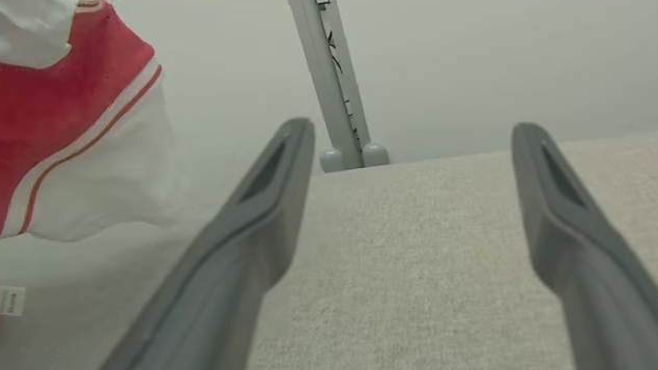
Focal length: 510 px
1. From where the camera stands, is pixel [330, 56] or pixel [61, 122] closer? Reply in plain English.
Pixel [61, 122] is closer.
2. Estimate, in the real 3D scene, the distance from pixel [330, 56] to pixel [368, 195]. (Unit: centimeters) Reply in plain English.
They're about 37.3 centimeters apart.
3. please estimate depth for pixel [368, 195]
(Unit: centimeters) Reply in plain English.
Estimated at 44.1 centimeters.
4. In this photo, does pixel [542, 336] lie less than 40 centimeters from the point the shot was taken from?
Yes
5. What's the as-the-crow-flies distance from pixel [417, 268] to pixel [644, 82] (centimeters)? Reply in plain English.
I'd say 53.3 centimeters.
